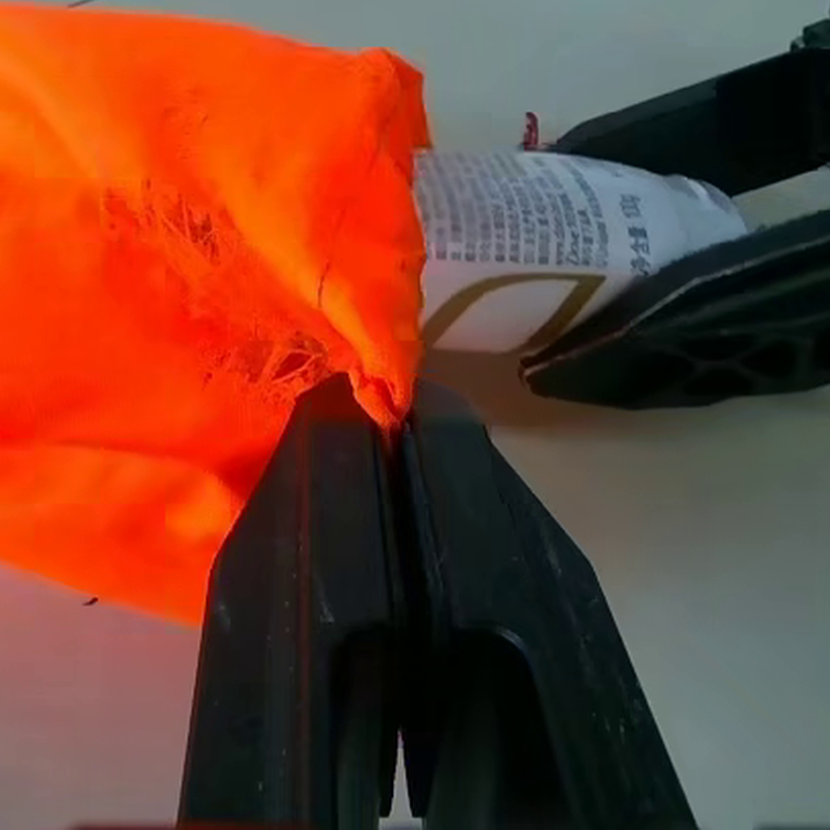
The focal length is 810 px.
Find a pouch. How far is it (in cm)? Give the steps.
Position in the image: (9, 239)
Edge pixels: (5, 563), (50, 6)
Apparent size = √((50 − 5)² + (563 − 6)²) = 559 px
Actual size ≈ 8.9 cm
Distance from the camera = focal length × actual size / apparent size = 810 × 8.9 / 559 = 12.9 cm
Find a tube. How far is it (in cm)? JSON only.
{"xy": [539, 239], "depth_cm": 13.0}
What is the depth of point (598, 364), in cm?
13.2
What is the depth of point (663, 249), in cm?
13.0
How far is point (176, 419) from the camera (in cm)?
11.5
